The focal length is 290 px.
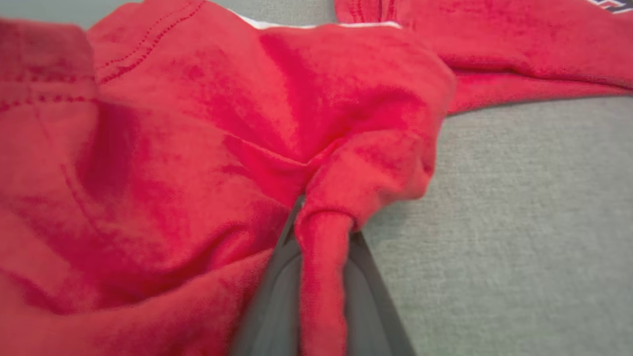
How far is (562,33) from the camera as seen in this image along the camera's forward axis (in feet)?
0.520

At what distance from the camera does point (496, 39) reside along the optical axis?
0.501ft

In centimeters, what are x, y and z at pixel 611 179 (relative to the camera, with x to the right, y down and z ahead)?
(13.8, 0.0, 12.4)

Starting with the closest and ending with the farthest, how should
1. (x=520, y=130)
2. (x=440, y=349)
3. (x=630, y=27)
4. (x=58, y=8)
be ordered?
(x=440, y=349), (x=520, y=130), (x=630, y=27), (x=58, y=8)

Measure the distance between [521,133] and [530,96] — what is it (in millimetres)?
27

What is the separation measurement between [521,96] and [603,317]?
4.34 inches

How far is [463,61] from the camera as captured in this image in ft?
0.483

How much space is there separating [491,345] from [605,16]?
0.211m

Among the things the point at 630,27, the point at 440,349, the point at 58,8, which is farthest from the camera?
the point at 58,8

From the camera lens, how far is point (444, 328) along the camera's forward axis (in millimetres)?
94

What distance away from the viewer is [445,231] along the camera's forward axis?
0.113 m

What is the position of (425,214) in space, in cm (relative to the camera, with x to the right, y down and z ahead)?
(4.5, 1.5, 11.7)

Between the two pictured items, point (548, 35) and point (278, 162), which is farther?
point (548, 35)

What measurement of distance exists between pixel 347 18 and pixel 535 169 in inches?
4.92

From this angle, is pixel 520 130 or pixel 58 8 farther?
pixel 58 8

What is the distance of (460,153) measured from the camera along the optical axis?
13.4 cm

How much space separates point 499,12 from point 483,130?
3.08 inches

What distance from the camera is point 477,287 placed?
101 millimetres

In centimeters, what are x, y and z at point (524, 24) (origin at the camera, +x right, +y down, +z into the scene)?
(12.0, -8.9, 15.9)

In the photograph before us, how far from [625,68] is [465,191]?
0.138 m

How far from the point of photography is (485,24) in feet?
0.514

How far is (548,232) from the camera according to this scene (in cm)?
11.1
